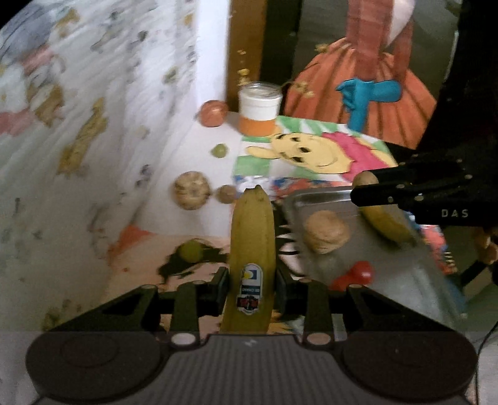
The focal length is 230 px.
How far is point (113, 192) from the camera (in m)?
0.197
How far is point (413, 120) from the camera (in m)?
0.692
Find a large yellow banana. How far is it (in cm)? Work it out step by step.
Pixel: (251, 259)
Endpoints: (229, 258), (275, 263)
Apparent span = sqrt((275 - 229)^2 + (263 - 258)^2) = 46 px
Actual span ≈ 3.0 cm
Depth = focal length * actual span / apparent span = 230 * 3.0 / 46 = 15.0 cm
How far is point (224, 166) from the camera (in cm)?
39.6
